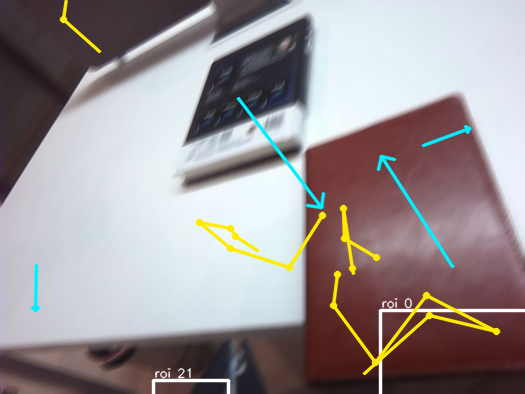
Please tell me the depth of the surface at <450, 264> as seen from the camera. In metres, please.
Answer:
Approximately 0.244m
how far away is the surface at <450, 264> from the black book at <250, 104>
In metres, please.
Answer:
Approximately 0.319m
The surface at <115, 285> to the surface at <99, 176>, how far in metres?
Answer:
Approximately 0.261m
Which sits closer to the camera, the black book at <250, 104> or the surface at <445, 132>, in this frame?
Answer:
The surface at <445, 132>
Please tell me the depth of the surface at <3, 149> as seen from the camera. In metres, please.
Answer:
Approximately 2.890m
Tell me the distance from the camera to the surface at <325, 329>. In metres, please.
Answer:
Approximately 0.262m
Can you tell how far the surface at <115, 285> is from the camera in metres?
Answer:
Approximately 0.449m
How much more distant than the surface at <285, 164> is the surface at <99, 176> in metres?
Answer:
Approximately 0.226m
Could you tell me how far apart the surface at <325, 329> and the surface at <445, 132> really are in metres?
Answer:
Approximately 0.184m
